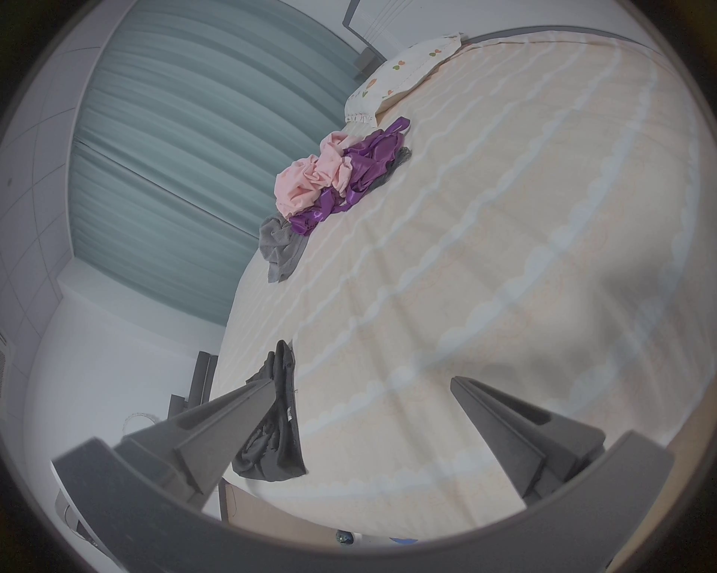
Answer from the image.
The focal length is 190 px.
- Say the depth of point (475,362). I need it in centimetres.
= 11.0
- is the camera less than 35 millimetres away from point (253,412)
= no
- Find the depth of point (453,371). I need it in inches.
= 4.6
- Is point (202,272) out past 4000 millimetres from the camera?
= no
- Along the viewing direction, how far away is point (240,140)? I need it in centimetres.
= 106.0
